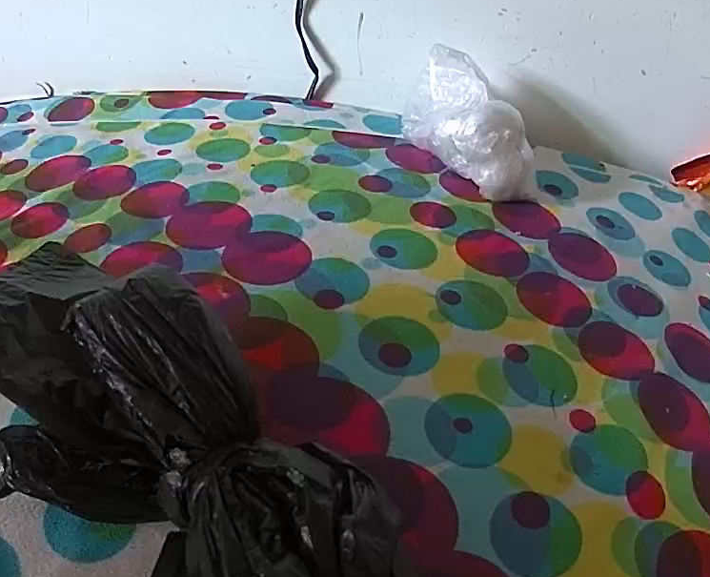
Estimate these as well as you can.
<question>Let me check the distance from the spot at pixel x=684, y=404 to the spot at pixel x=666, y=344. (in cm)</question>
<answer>approx. 2.8cm</answer>
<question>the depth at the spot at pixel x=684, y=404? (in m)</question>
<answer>approx. 0.170m</answer>
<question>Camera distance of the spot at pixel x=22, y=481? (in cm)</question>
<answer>approx. 11.2cm</answer>
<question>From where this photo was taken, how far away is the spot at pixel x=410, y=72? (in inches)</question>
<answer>approx. 11.6in</answer>
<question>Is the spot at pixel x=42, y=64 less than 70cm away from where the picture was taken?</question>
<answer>yes</answer>
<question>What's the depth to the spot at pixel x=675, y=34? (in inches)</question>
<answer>approx. 9.9in</answer>
